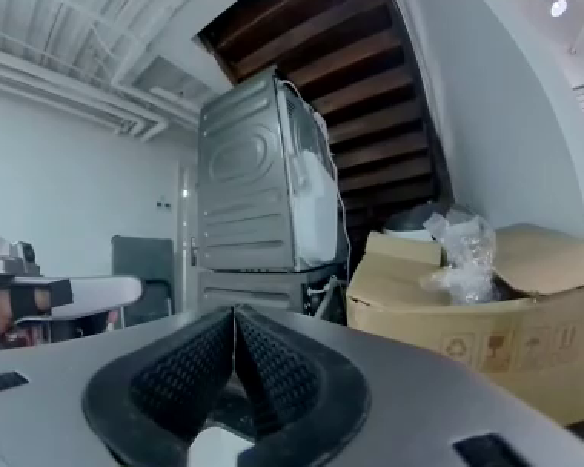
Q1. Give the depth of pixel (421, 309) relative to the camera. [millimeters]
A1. 365

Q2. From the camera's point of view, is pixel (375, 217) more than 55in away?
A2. yep

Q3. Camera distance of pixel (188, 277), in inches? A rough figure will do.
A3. 97

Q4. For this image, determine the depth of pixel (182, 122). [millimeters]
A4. 2010

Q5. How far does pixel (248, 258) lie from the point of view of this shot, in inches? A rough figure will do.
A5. 34

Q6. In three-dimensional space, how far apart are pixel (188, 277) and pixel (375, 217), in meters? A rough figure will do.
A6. 2.12

